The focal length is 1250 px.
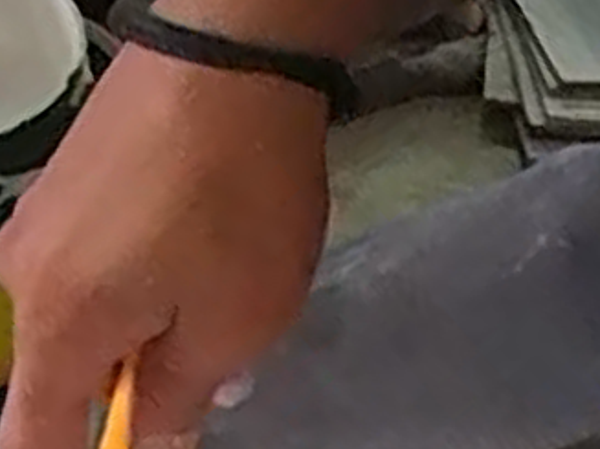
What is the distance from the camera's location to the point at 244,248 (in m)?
0.282

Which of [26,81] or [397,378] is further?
[26,81]

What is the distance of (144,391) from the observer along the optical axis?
307 mm

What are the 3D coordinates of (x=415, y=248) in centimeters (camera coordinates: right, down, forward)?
(4.7, 1.0, 51.3)

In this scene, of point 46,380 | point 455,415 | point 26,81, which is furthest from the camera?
point 26,81

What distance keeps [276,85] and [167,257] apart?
46 millimetres

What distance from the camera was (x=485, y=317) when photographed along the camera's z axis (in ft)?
1.587

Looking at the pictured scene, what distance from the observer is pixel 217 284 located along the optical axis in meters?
0.281

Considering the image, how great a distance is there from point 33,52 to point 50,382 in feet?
1.195

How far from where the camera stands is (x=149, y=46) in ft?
0.954

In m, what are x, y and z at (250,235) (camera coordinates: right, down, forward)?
(-0.011, 0.002, 0.282)

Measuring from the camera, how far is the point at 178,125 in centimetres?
28.2

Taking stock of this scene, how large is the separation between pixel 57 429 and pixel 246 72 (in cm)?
9.5

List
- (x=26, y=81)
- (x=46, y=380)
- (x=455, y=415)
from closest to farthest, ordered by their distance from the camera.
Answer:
(x=46, y=380)
(x=455, y=415)
(x=26, y=81)

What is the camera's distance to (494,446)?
1.500 ft

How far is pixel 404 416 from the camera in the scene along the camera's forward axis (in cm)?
46.9

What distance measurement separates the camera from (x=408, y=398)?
47.2cm

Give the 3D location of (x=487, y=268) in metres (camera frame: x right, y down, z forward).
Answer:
(0.073, 0.017, 0.495)

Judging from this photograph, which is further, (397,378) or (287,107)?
(397,378)

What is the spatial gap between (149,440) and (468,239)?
0.226 metres

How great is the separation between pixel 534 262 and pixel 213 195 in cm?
23.9
